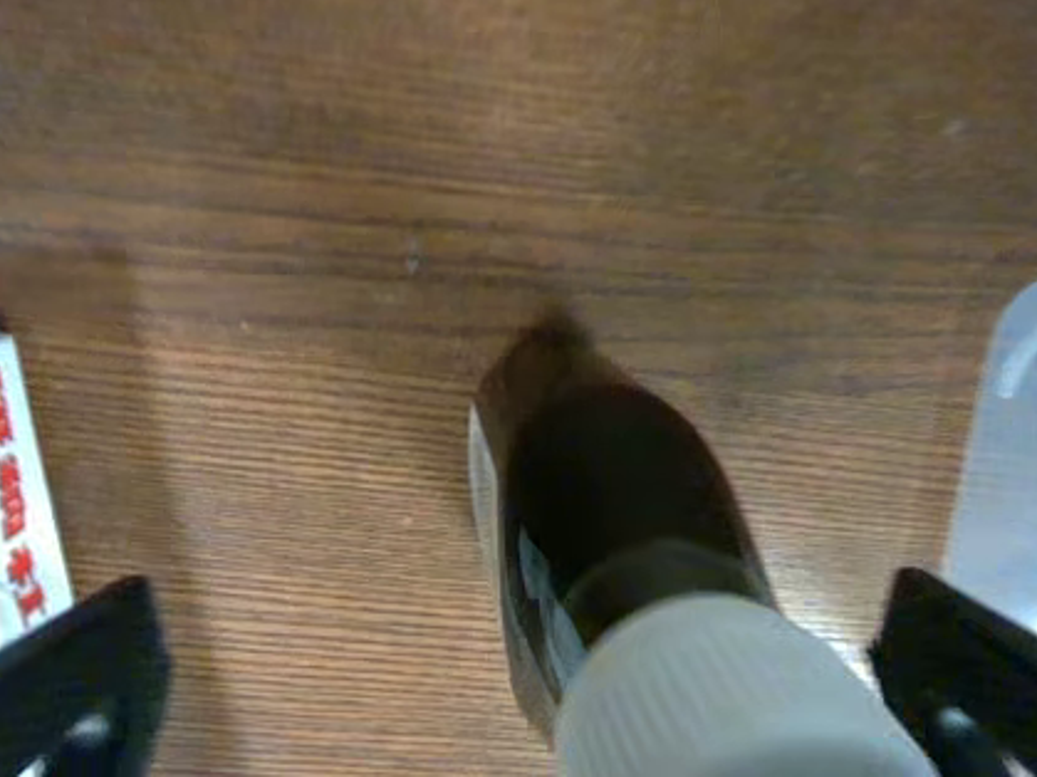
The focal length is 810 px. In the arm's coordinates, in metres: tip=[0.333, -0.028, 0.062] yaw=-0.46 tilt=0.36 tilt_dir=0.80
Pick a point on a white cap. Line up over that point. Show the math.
White cap: at (731, 699)
Spot straight below the gripper: (522, 617)
Offset right in the picture ≈ 0.013 m
Offset up in the picture ≈ 0.011 m, after correcting for the viewing angle (in raw pixels, the point is below the landing spot)
Picture right, in the arm's axes = (cos(yaw), sin(yaw)) = (cos(-0.46), sin(-0.46)) = (0.896, -0.444)
Picture up, in the arm's axes = (-sin(yaw), cos(yaw)) = (0.444, 0.896)
Move = offset right × picture right + offset up × picture up = 0.013 × (0.896, -0.444) + 0.011 × (0.444, 0.896) = (0.017, 0.004) m
Goal = tip + move = (0.333, -0.028) + (0.017, 0.004) = (0.350, -0.024) m
Distance to move = √(0.017² + 0.004²) = 0.017 m
Lined up before moving (within 0.02 m)? 0.017 < 0.02, so yes
